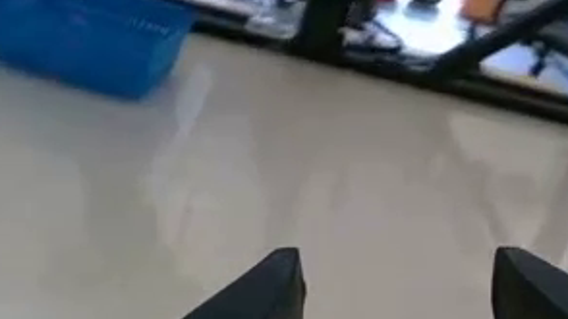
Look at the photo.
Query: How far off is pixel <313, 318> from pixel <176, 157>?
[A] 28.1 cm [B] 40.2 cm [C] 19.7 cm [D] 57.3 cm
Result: C
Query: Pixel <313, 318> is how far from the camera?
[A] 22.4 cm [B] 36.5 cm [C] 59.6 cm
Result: B
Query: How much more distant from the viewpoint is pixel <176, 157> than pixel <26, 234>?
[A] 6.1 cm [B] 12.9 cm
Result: B
